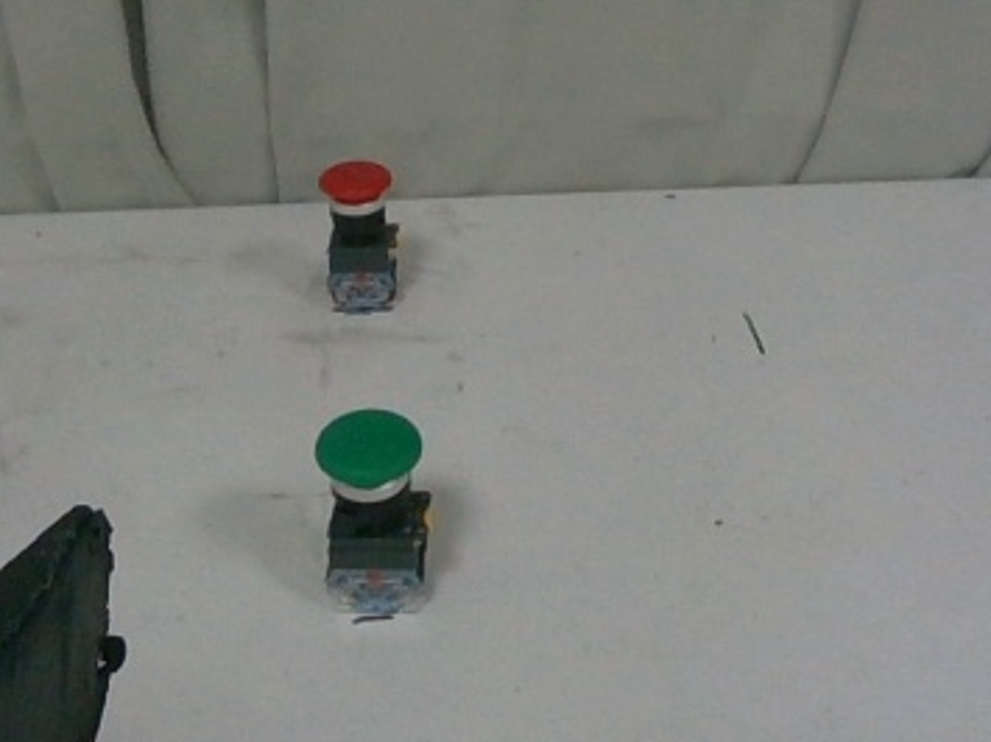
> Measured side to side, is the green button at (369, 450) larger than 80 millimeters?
No.
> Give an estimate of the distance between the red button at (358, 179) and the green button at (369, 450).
211 millimeters.
